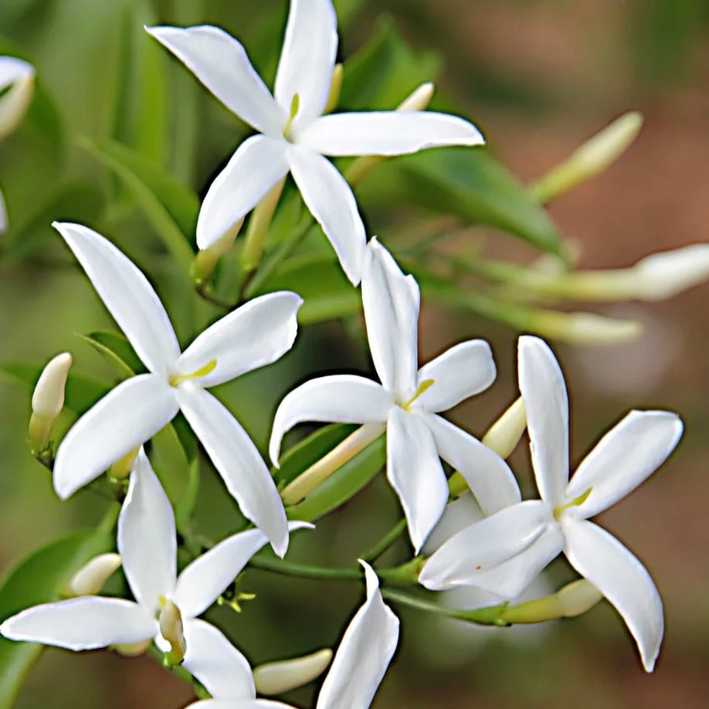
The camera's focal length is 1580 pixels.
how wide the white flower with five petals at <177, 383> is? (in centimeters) 3.5 cm
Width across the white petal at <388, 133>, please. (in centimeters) 0.4 cm
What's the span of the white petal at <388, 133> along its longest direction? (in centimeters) 1.8 cm
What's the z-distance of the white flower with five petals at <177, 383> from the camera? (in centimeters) 14.6 cm
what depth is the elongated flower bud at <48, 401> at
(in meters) 0.148 m
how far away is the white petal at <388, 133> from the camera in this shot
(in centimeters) 15.6 cm
